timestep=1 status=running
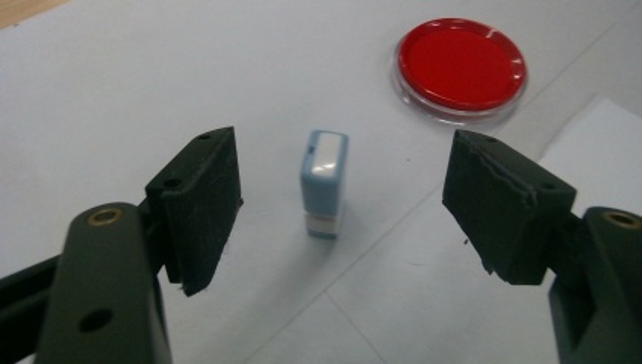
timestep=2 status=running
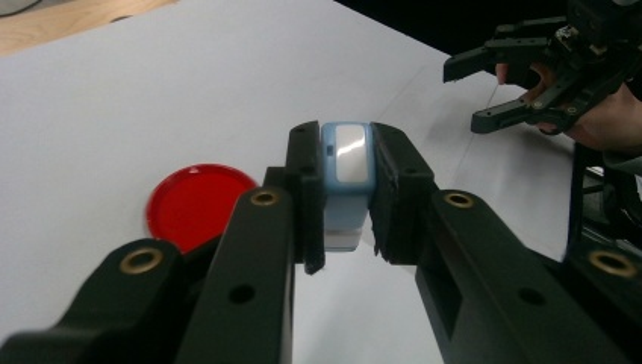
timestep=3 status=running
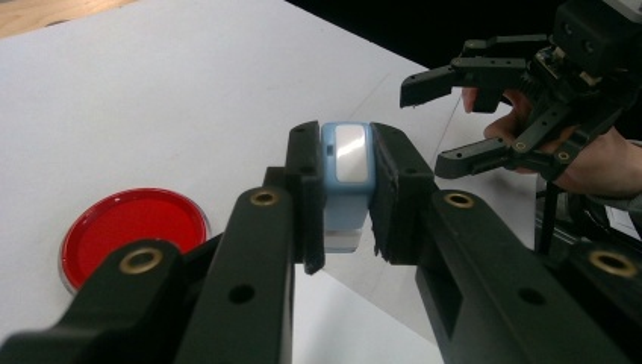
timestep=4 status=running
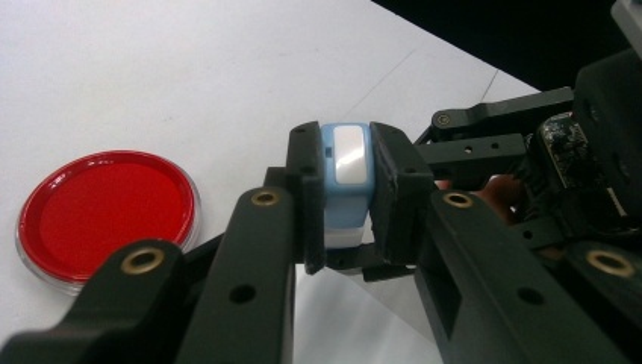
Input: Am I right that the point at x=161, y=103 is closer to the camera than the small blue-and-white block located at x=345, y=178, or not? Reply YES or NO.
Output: NO
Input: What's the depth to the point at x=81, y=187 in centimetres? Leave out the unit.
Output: 16.5
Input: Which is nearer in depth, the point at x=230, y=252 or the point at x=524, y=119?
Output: point at x=230, y=252
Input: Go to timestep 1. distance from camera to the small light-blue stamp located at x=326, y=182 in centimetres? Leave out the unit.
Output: 11.4
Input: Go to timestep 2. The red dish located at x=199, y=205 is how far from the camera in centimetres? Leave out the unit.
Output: 21.8
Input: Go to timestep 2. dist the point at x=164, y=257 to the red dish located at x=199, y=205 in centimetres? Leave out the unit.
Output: 16.6
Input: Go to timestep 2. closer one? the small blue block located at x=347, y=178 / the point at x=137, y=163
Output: small blue block located at x=347, y=178
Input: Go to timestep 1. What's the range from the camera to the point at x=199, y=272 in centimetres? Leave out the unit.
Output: 8.2
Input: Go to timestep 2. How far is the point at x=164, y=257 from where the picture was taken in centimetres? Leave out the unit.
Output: 6.1
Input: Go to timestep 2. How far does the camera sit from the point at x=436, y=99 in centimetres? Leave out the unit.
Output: 38.5
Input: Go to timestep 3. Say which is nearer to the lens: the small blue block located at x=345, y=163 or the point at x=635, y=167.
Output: small blue block located at x=345, y=163
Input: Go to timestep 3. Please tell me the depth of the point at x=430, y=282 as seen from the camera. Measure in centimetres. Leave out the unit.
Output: 8.1
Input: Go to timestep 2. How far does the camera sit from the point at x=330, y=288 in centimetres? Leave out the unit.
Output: 21.3
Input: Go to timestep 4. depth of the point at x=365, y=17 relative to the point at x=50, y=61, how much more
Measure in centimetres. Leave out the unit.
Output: 16.5
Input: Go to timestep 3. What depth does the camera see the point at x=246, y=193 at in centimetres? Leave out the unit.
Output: 8.1
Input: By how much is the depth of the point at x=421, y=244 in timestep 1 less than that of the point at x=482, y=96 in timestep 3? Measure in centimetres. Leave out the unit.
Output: 9.1
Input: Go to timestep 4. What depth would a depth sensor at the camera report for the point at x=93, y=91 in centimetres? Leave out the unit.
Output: 22.5
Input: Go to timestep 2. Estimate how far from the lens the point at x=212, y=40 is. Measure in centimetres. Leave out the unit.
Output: 38.1
